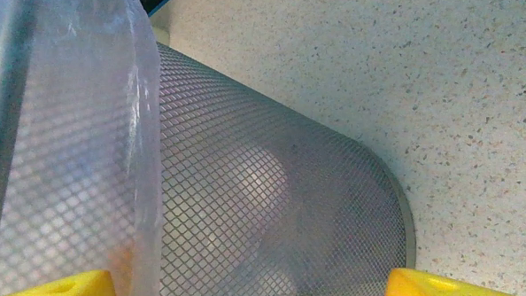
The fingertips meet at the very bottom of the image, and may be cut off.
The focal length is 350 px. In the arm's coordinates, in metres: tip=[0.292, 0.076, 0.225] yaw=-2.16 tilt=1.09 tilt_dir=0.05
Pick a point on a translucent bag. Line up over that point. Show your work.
Translucent bag: at (66, 120)
Going straight down, the gripper lands at: (495, 279)
Offset right in the image ~ -0.037 m
Offset up in the image ~ 0.050 m
Image right, in the arm's axes = (cos(yaw), sin(yaw)) = (cos(-2.16), sin(-2.16)) = (-0.556, -0.831)
Image up, in the arm's axes = (-sin(yaw), cos(yaw)) = (0.831, -0.556)
Move = offset right * image right + offset up * image up = -0.037 * (-0.556, -0.831) + 0.050 * (0.831, -0.556) = (0.062, 0.003) m
Goal = tip + move = (0.292, 0.076) + (0.062, 0.003) = (0.354, 0.079) m
Distance to move = sqrt(0.062**2 + 0.003**2) = 0.062 m
Lined up before the move (within 0.02 m)? 0.062 >= 0.02, so no
